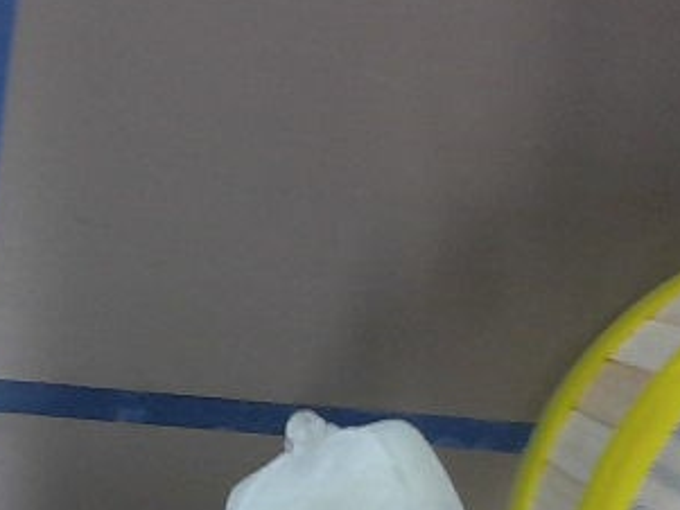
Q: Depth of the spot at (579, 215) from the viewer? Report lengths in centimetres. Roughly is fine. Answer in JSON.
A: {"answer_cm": 34}
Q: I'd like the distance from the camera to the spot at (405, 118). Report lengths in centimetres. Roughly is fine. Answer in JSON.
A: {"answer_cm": 33}
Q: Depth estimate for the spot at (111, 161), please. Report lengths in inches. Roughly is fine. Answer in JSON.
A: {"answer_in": 13}
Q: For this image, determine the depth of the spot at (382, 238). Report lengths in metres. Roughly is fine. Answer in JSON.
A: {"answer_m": 0.33}
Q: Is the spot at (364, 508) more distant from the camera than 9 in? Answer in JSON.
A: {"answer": false}
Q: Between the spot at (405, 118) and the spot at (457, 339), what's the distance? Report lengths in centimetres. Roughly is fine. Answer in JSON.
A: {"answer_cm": 7}
